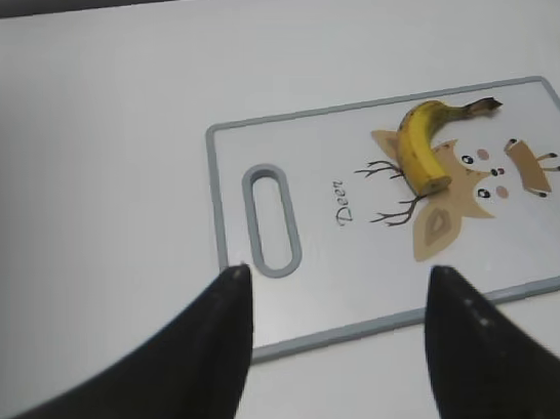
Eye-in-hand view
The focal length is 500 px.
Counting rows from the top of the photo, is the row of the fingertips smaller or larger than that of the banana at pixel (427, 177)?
larger
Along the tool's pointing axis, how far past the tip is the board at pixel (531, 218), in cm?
30.5cm
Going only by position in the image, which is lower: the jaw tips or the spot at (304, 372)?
the spot at (304, 372)
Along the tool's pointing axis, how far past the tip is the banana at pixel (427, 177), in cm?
30.5cm
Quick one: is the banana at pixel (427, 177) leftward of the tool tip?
no
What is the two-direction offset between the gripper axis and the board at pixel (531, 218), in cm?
right by 17.5cm, down by 12.6cm
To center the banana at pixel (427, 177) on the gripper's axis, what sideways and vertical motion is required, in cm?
right by 8.0cm, down by 8.7cm
